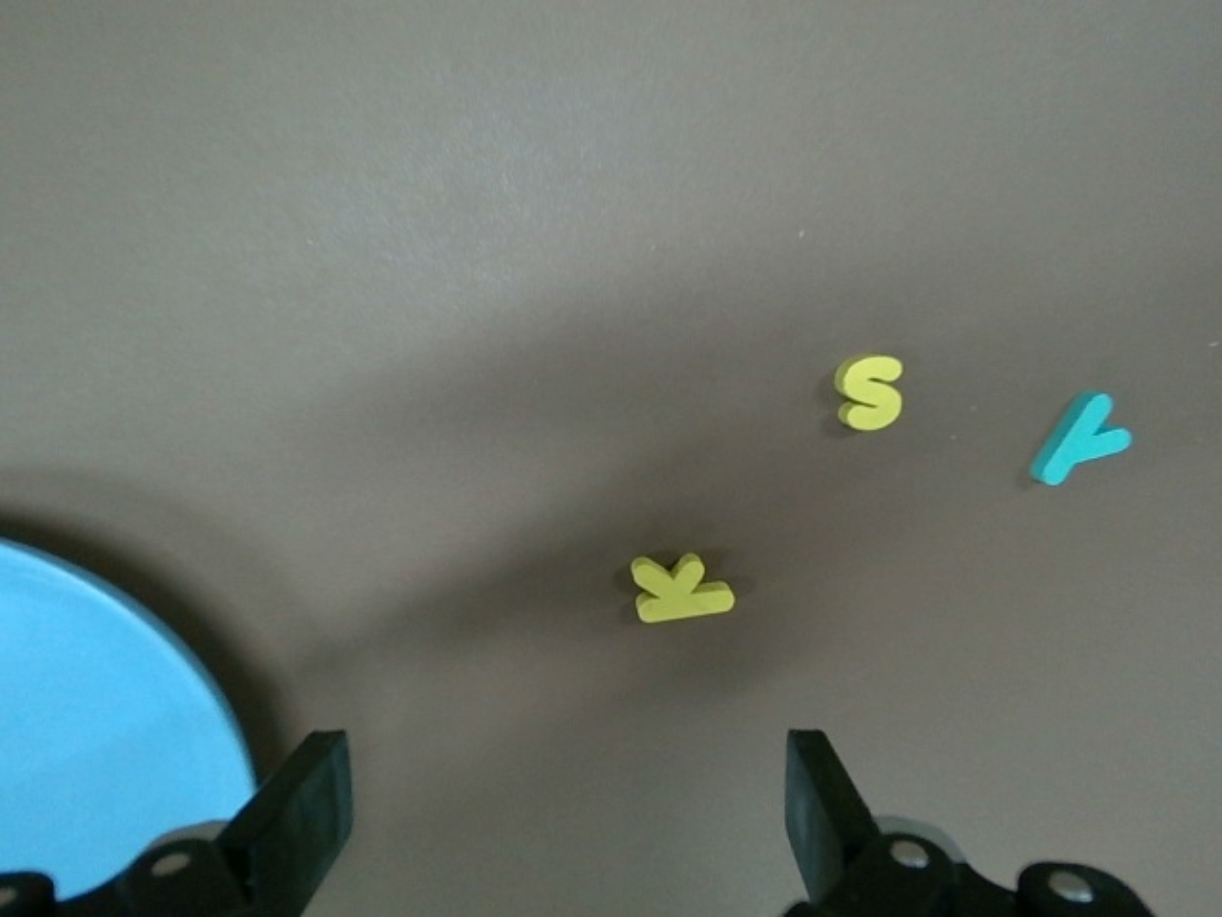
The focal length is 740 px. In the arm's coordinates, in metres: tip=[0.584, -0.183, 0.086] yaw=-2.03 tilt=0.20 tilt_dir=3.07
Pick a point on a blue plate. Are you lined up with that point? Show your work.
Blue plate: pixel (125, 753)
Going straight down, the gripper lands at: (566, 574)
Offset right in the image: about -0.150 m
Offset up in the image: about -0.053 m
Image right, in the arm's axes = (cos(yaw), sin(yaw)) = (cos(-2.03), sin(-2.03)) = (-0.443, -0.896)
Image up, in the arm's axes = (-sin(yaw), cos(yaw)) = (0.896, -0.443)
Move = offset right * image right + offset up * image up = -0.150 * (-0.443, -0.896) + (-0.053) * (0.896, -0.443) = (0.019, 0.158) m
New position = tip + move = (0.584, -0.183) + (0.019, 0.158) = (0.603, -0.025) m
Distance to move = sqrt(0.019^2 + 0.158^2) = 0.159 m
Lined up (within 0.02 m)? 0.159 >= 0.02, so no
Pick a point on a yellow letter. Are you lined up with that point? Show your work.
Yellow letter: pixel (863, 377)
Going straight down, the gripper lands at: (566, 574)
Offset right in the image: about 0.100 m
Offset up in the image: about 0.066 m
Image right, in the arm's axes = (cos(yaw), sin(yaw)) = (cos(-2.03), sin(-2.03)) = (-0.443, -0.896)
Image up, in the arm's axes = (-sin(yaw), cos(yaw)) = (0.896, -0.443)
Move = offset right * image right + offset up * image up = 0.100 * (-0.443, -0.896) + 0.066 * (0.896, -0.443) = (0.015, -0.119) m
New position = tip + move = (0.584, -0.183) + (0.015, -0.119) = (0.599, -0.302) m
Distance to move = sqrt(0.015^2 + (-0.119)^2) = 0.120 m
Lined up (within 0.02 m)? 0.120 >= 0.02, so no
